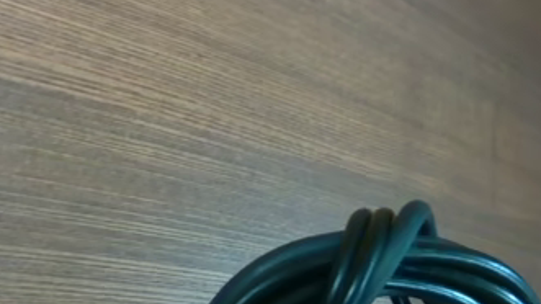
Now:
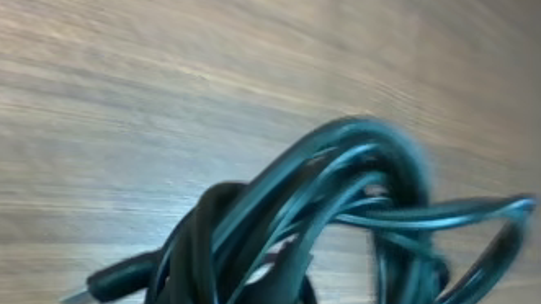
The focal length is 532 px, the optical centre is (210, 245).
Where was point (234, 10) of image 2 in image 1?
[326, 92]
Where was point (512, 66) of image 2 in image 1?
out of view
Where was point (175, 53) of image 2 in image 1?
[277, 123]
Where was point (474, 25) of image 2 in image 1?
out of view
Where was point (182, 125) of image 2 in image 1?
[279, 180]
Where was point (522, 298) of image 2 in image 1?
out of view
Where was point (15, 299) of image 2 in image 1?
out of view
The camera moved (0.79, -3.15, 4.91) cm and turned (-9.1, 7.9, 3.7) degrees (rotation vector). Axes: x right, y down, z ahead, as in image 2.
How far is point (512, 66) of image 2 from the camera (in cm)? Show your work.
Match in image 1: out of view, so can't triangulate
Depth by eye ≈ 52.3 cm
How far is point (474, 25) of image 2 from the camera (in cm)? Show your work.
Match in image 1: out of view, so can't triangulate
Depth by eye ≈ 47.2 cm
